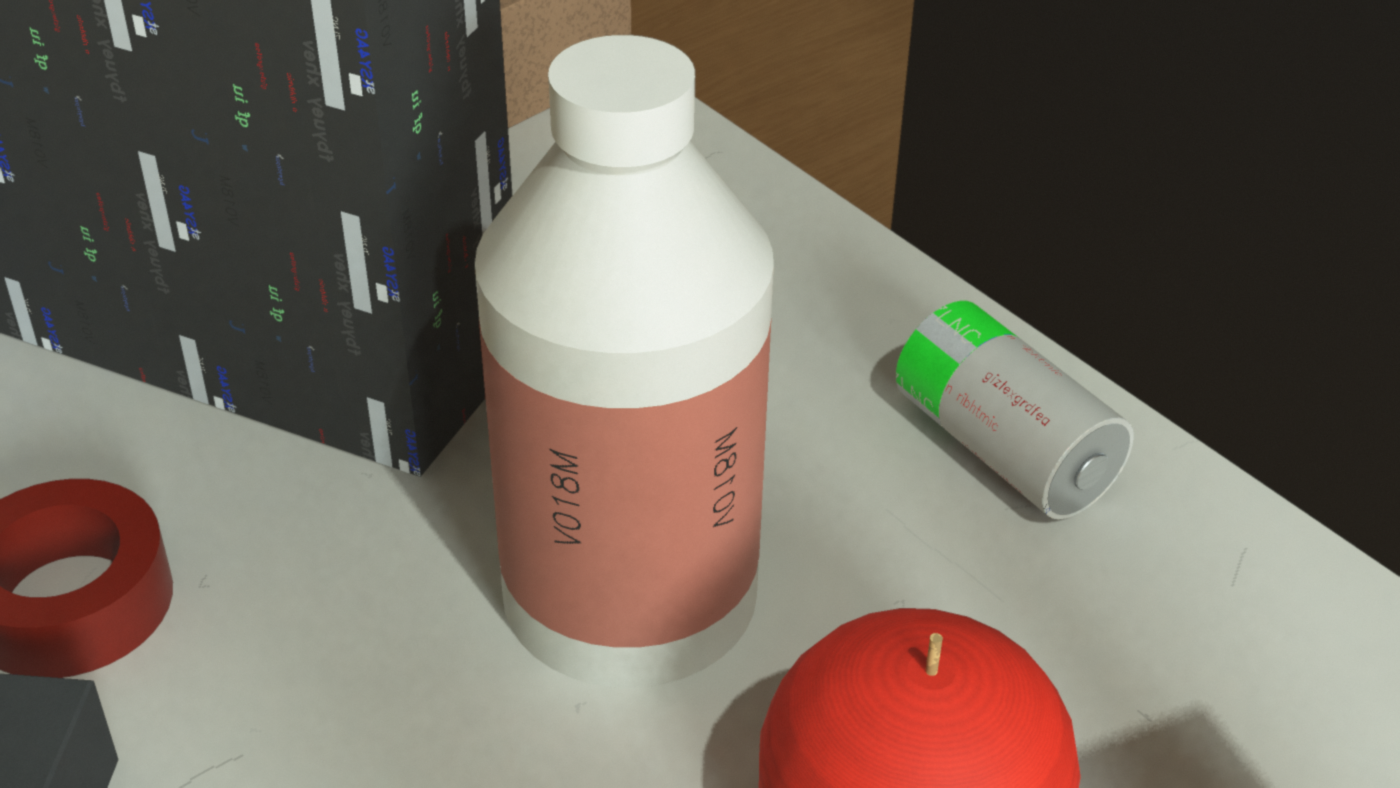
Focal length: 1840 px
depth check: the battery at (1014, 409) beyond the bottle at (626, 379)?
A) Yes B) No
A
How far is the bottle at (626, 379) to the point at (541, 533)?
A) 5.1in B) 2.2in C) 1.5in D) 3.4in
B
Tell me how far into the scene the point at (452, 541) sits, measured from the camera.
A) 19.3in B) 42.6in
A
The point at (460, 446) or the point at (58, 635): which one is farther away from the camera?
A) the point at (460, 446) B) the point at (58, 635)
A
